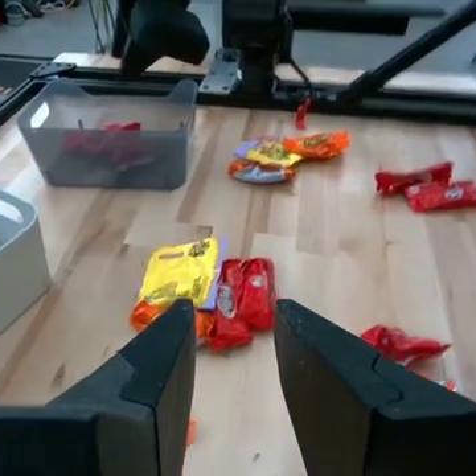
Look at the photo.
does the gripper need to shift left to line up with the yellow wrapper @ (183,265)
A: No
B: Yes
B: Yes
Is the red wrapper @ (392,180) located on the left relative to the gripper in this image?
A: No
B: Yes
A: No
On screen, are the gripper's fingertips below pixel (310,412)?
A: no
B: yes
A: no
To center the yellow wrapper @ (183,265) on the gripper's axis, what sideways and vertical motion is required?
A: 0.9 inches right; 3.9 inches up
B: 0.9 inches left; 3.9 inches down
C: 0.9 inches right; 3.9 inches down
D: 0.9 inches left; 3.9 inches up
B: 0.9 inches left; 3.9 inches down
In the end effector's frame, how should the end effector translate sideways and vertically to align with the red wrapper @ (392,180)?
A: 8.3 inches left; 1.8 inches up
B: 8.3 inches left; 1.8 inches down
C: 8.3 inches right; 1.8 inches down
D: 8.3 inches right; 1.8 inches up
C: 8.3 inches right; 1.8 inches down
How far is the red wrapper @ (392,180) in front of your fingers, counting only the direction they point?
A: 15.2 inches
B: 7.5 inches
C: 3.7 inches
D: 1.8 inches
A: 15.2 inches
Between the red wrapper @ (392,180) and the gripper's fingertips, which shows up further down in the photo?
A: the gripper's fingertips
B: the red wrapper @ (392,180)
A: the gripper's fingertips
